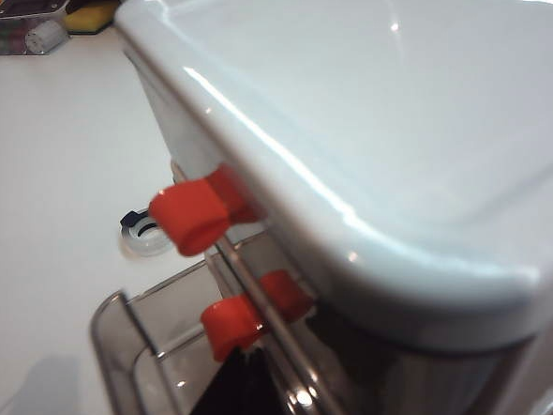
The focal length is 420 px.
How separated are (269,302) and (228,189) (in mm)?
29

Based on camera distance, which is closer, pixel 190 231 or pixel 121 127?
pixel 190 231

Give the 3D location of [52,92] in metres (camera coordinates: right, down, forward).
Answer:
(-0.340, -0.175, 0.660)

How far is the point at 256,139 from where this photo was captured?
66 mm

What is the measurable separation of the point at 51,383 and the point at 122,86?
18.01 inches

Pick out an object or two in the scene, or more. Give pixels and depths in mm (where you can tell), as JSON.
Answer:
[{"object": "table", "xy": [58, 164], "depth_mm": 514}, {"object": "transparent tape", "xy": [143, 238]}]

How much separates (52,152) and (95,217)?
0.156m

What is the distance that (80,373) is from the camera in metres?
0.316

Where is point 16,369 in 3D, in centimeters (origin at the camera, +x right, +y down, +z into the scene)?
(-19.4, 12.0, 32.6)

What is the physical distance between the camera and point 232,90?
0.077 metres

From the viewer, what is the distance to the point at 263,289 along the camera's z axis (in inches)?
4.08

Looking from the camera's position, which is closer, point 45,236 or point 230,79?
point 230,79

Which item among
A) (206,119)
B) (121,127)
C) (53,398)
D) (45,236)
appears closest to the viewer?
(206,119)

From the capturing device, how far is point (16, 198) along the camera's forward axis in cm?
47.7

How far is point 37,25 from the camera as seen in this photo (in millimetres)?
797

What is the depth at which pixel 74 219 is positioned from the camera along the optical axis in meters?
0.439

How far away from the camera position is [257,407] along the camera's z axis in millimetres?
80

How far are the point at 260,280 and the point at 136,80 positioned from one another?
2.053 ft
